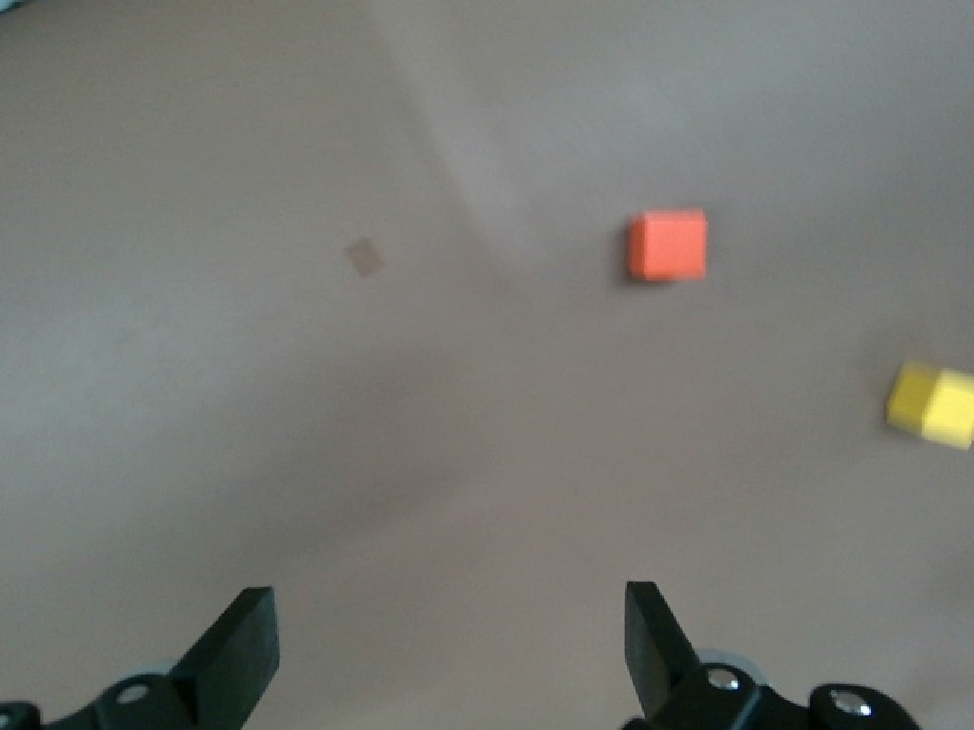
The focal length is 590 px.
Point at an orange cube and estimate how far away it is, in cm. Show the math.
Pixel: (667, 239)
Edges: (629, 245), (705, 245)
Span in the image = 705 − 629 = 76 px
Actual span ≈ 6.2 cm
Depth = focal length × actual span ÷ span in the image = 590 × 6.2 ÷ 76 = 48.1 cm
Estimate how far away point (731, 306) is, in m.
0.540
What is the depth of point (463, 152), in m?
0.501
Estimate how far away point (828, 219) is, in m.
0.527
